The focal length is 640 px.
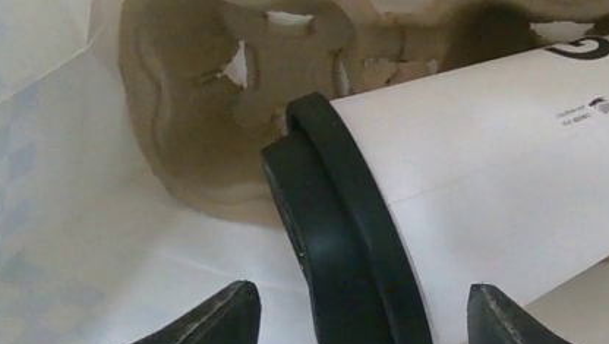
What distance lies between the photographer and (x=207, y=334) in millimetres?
112

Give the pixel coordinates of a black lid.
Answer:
(349, 258)

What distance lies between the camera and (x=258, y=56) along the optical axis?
268 millimetres

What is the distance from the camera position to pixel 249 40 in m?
0.269

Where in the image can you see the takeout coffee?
(518,172)

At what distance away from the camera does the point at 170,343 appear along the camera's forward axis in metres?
0.106

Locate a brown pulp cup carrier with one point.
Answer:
[211, 47]
